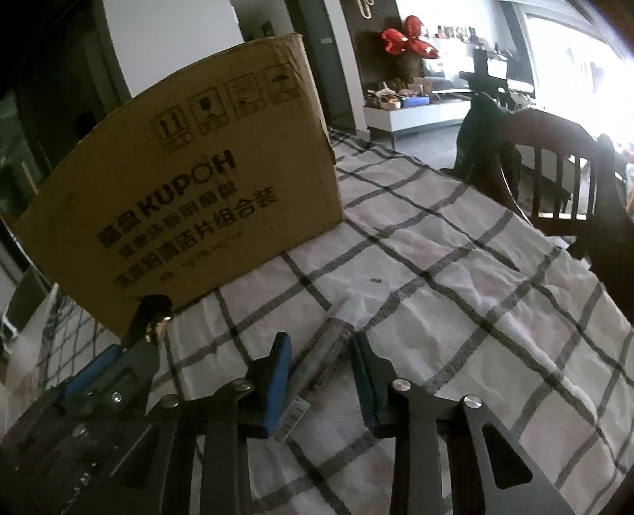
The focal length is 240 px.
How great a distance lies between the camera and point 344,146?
314 mm

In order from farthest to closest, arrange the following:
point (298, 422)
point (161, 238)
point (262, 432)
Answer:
point (161, 238) → point (298, 422) → point (262, 432)

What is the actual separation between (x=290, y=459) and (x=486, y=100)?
40.6cm

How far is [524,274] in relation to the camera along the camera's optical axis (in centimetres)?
12.3

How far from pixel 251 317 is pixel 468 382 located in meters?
0.137

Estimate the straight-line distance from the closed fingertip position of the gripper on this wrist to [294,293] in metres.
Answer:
0.045

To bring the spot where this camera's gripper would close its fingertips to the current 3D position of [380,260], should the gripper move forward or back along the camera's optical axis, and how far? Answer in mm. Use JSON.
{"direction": "forward", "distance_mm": 35}

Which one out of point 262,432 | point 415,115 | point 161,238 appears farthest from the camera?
point 415,115

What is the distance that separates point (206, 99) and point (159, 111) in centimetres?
2.6

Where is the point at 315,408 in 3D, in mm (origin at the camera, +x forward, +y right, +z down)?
(109, -3, 68)

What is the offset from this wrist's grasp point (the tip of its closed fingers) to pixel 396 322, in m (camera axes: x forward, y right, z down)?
(0.001, 0.041, -0.009)

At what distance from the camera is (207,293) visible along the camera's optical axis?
7.08 inches

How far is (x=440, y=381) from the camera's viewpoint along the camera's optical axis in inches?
4.02

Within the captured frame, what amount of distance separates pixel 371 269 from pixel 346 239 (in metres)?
0.037

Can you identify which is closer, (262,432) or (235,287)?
(262,432)

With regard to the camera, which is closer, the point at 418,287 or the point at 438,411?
the point at 438,411

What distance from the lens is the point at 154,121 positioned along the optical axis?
86mm

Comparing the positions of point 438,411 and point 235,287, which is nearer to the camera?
point 438,411

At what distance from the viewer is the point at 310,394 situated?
10.7cm

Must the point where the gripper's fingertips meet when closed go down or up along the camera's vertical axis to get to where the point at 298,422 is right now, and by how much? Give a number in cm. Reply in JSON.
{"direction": "down", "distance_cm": 3.8}

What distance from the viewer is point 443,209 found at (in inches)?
7.15

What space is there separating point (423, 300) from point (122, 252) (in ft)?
0.634

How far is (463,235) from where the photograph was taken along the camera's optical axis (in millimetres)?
158

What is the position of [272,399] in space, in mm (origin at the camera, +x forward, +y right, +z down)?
(74, -16, 43)

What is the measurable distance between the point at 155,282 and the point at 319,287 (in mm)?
120

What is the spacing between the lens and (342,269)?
0.166m

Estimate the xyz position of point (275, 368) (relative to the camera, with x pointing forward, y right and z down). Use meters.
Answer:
(0.087, -0.017, 0.036)
